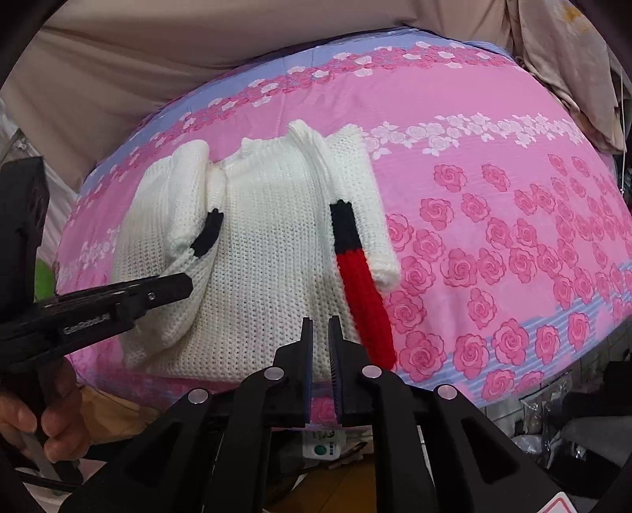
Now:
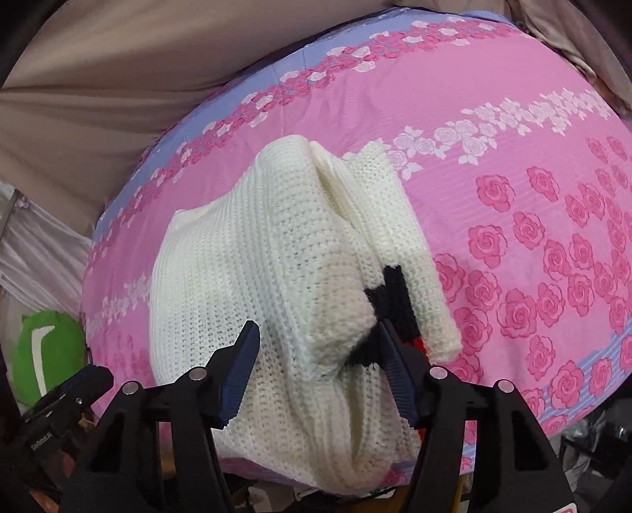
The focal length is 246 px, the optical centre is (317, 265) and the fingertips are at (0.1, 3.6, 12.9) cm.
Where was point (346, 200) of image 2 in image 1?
[317, 159]
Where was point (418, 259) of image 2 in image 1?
[370, 205]
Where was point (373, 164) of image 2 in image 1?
[348, 140]
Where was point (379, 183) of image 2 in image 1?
[350, 154]
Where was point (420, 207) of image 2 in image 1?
[383, 179]
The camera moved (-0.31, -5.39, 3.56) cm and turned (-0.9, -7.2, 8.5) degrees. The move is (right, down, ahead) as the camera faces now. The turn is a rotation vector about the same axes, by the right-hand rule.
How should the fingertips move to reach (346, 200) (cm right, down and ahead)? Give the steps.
In image 1: (317, 159)
Lens distortion: too large to triangulate
Depth ≈ 17.1 cm
Right of the camera ≈ 2.0 cm
Down from the camera ≈ -4.7 cm
From the fingertips = (right, down, depth) - fingertips = (2.0, -4.7, 17.1) - (0.1, 3.6, 12.9) = (1.9, -8.3, 4.2) cm
Is that point where the fingertips would close? no
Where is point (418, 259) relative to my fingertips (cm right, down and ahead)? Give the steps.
In image 1: (370, 205)
Lens distortion: small
With the camera's turn undone = (370, 205) rotated by (0.9, 7.2, -8.5) degrees = (393, 189)
Disparity in y = 189 - 259 = -70 px
Pixels from centre = 189 - 265 = -76 px
Depth = (focal length * move down - pixels from centre * move ahead) / disparity = (246 * (-5.39) - (-76) * 3.56) / (-70) = (-1325.94 - (-270.56)) / (-70) = -1055.38 / (-70) = 15.1 cm
Right of the camera ≈ 6.6 cm
Down from the camera ≈ -0.4 cm
From the fingertips = (right, down, depth) - fingertips = (6.6, -0.4, 15.1) - (0.1, 3.6, 12.9) = (6.5, -4.0, 2.2) cm
Is that point where the fingertips would close? no
